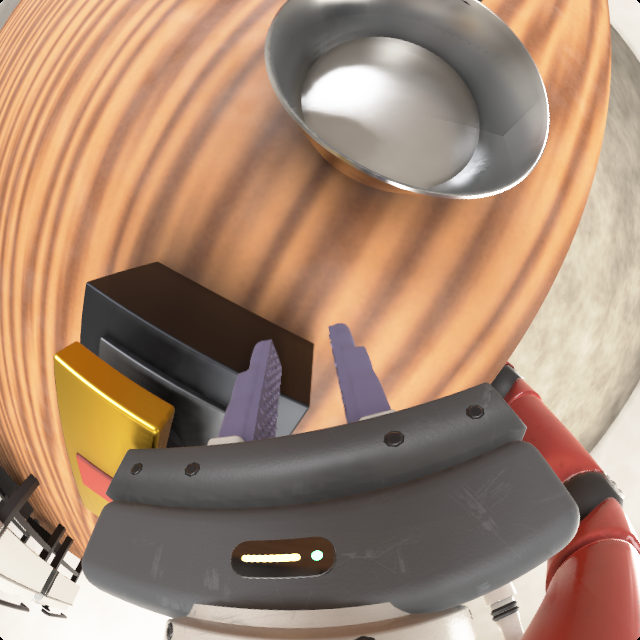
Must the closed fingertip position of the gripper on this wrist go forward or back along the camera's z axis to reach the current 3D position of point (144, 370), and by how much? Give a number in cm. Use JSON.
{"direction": "back", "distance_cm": 1.8}

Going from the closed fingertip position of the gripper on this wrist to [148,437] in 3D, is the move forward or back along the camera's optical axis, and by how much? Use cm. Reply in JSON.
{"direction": "back", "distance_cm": 8.6}

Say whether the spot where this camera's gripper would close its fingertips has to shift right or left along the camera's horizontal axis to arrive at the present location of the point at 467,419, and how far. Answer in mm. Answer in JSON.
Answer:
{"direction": "right", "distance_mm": 43}

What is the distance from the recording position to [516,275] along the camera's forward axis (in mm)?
208

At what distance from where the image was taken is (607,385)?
1221mm

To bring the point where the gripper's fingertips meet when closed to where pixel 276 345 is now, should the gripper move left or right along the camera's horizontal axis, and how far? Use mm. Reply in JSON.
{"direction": "left", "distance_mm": 22}

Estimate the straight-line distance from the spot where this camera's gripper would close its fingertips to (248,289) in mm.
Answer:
91

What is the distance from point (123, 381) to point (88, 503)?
0.116m

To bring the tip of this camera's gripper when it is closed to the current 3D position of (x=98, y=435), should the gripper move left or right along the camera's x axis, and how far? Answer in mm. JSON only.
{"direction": "left", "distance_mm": 70}

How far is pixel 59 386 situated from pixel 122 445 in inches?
1.25

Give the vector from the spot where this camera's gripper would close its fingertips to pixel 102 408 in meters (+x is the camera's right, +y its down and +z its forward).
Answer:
(-0.060, 0.013, -0.088)

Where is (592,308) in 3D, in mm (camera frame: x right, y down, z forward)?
(1621, -68, 1030)

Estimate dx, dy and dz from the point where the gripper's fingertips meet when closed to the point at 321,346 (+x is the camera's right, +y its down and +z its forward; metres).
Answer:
(0.010, 0.007, 0.080)

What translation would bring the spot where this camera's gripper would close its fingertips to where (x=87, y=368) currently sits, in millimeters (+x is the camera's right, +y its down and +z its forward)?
(-67, 0, -87)

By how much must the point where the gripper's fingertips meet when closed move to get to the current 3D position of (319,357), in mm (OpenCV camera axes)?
(8, 17, 84)

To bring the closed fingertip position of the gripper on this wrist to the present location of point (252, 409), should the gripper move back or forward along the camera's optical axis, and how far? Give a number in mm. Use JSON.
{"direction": "back", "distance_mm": 56}

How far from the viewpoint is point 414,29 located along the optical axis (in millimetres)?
119

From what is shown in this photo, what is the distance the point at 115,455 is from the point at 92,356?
1.47 inches

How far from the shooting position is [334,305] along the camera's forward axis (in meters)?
0.220

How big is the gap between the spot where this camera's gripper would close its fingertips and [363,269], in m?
0.092
